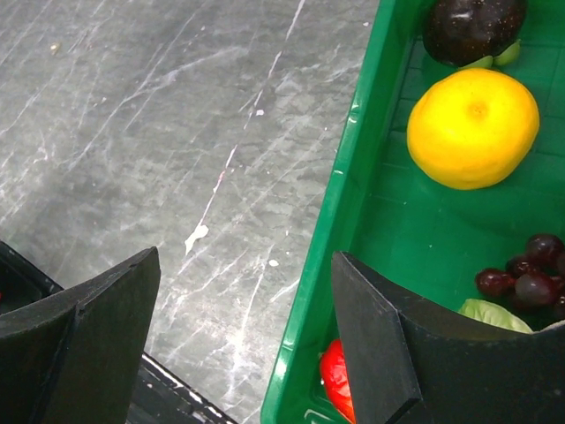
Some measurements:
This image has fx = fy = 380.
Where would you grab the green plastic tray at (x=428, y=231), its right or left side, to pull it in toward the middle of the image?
left
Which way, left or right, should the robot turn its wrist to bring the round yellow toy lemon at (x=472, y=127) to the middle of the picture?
right
